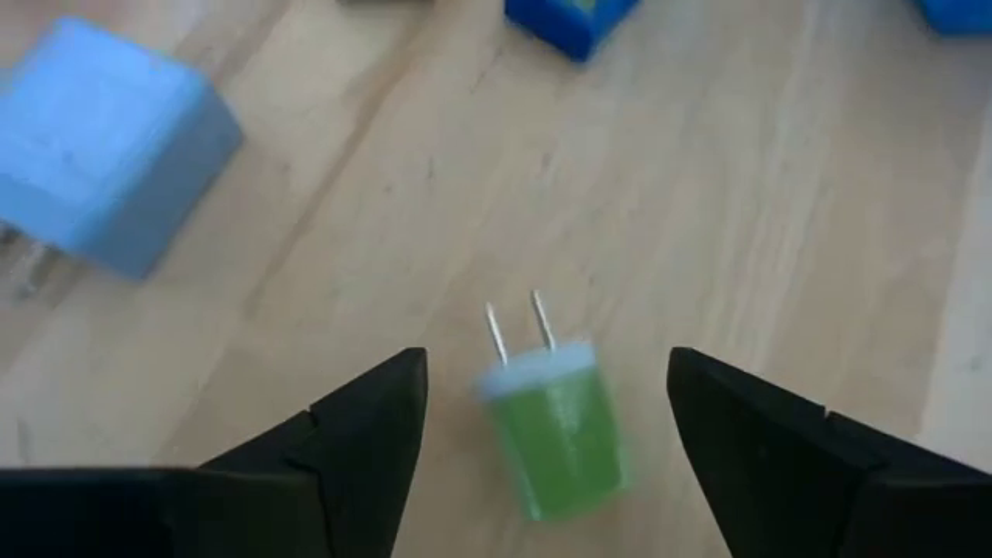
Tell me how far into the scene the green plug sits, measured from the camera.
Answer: about 0.115 m
